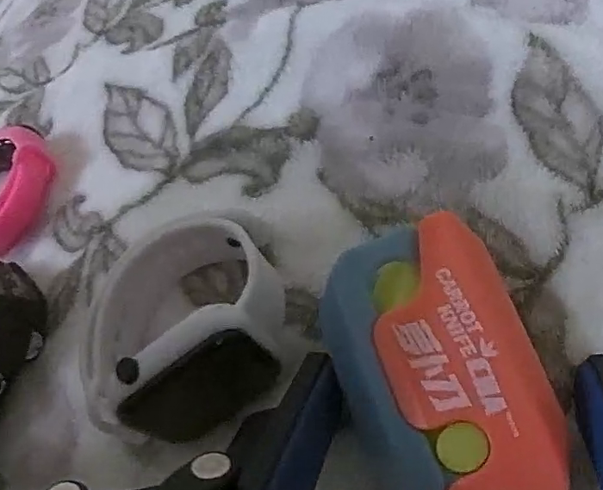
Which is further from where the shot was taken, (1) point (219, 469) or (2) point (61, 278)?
(2) point (61, 278)

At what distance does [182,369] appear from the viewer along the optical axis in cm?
10.7

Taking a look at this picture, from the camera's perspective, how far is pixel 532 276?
0.123 m

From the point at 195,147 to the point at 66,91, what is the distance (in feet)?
0.270

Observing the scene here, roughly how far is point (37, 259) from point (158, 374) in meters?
0.092

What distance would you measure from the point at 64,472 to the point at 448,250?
12.6 centimetres

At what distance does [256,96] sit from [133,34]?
0.080 meters

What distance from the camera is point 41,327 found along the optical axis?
15.3cm

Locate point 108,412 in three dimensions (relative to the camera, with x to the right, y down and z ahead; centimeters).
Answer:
(-4.6, 3.8, 11.3)

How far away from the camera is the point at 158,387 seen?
10.7 cm

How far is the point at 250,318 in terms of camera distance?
4.52 inches

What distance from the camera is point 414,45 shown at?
163 mm

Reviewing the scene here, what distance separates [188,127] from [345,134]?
0.056m

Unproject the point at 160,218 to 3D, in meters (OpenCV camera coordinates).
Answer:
(-0.044, -0.008, 0.161)

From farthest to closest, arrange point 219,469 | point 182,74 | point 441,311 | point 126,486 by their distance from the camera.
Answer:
1. point 182,74
2. point 126,486
3. point 441,311
4. point 219,469

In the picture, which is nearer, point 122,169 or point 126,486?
point 126,486

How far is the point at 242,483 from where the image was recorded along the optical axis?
0.264 ft

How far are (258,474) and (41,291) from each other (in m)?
0.117

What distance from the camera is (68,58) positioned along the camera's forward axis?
0.703ft

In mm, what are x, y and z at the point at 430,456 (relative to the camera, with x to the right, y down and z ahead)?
(23, 42, 96)

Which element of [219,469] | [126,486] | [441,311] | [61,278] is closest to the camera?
[219,469]

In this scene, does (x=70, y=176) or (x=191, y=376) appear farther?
(x=70, y=176)

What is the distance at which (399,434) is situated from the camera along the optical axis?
0.101 m
